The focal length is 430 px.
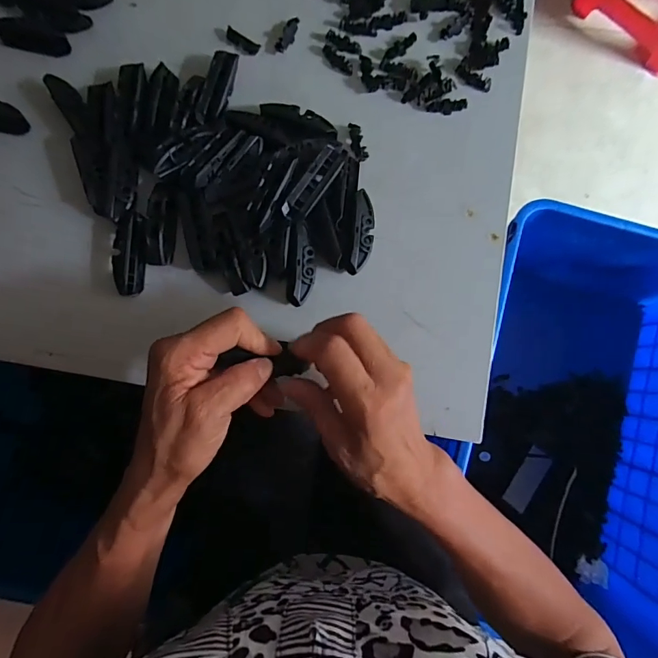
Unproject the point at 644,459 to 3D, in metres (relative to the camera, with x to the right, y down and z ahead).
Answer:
(0.584, 0.240, 0.787)

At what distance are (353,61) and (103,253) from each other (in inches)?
11.19

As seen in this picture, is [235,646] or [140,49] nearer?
[235,646]

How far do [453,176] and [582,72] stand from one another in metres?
0.93

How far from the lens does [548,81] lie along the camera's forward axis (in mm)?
1005

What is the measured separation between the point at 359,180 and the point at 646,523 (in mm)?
797

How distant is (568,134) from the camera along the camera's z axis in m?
0.98

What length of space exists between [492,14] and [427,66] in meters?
0.09

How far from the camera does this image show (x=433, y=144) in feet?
1.23

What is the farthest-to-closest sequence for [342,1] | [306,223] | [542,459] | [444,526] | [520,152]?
[520,152]
[542,459]
[342,1]
[306,223]
[444,526]

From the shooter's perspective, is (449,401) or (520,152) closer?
(449,401)

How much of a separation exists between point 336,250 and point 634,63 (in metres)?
1.12

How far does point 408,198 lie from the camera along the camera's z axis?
37.0cm

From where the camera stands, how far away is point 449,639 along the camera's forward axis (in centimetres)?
23.9

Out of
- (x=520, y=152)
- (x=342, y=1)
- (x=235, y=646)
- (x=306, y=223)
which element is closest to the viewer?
(x=235, y=646)

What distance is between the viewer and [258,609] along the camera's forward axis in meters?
0.27

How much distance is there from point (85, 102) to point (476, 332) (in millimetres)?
394

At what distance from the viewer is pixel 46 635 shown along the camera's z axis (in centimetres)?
28.9

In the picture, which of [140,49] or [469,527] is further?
[140,49]

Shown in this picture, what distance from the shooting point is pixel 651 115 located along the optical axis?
0.97 m

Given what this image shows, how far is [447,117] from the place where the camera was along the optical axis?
1.233ft

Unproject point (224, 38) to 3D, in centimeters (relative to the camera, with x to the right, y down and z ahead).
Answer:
(-9.7, -27.3, 39.1)

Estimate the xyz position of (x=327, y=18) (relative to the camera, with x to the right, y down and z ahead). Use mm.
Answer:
(-1, -291, 388)
